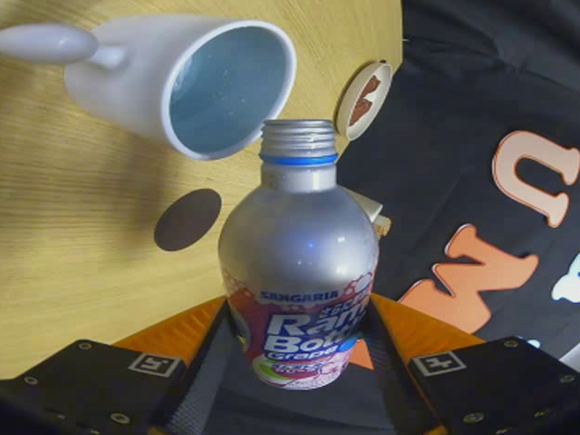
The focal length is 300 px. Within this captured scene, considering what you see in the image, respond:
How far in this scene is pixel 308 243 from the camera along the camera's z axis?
10.1 centimetres

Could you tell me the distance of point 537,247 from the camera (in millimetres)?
631

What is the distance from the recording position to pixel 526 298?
0.637 metres

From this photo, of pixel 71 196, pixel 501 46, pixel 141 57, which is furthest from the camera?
pixel 501 46

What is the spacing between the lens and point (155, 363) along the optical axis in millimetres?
77

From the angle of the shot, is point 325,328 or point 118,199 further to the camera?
point 118,199

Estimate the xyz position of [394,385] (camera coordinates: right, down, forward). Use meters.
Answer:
(0.035, 0.068, 0.081)

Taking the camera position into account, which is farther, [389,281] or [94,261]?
[389,281]

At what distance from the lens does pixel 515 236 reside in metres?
0.648

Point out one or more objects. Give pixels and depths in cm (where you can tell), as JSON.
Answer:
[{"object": "white cup", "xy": [182, 85]}, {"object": "uncapped aluminium juice bottle", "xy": [298, 255], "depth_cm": 10.0}]

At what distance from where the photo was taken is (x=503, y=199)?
0.661 meters

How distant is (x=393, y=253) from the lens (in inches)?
29.91

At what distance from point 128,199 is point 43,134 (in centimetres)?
11.3

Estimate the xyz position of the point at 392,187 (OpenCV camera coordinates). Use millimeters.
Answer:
(276, -89, 760)

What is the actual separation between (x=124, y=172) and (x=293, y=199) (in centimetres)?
17.4

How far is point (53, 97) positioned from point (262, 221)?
153mm

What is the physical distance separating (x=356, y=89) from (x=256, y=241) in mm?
479

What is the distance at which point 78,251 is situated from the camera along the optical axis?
0.207 m
